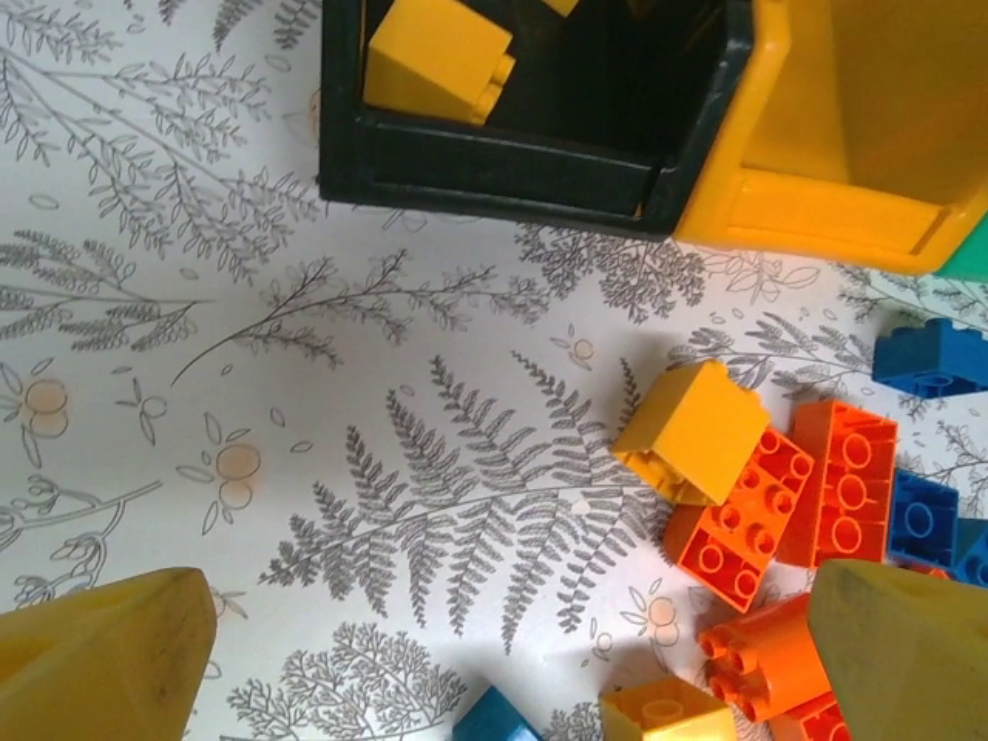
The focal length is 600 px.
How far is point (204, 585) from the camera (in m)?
0.09
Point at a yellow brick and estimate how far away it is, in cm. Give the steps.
Location: (695, 429)
Endpoints: (645, 396), (749, 456)
Apparent span = √((749 - 645)² + (456 - 396)²) = 120 px
Actual span ≈ 4.2 cm
Depth = focal length × actual span / apparent span = 600 × 4.2 / 120 = 21.0 cm
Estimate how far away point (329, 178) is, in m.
0.18
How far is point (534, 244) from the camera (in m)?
0.23
